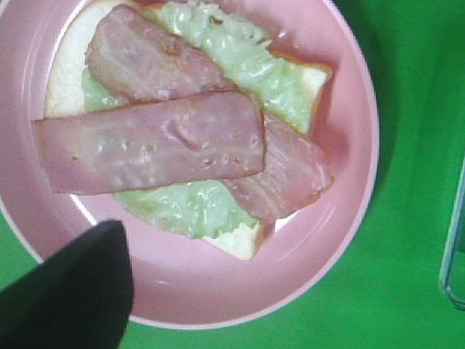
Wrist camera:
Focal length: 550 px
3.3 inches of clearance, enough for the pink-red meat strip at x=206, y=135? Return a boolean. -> true
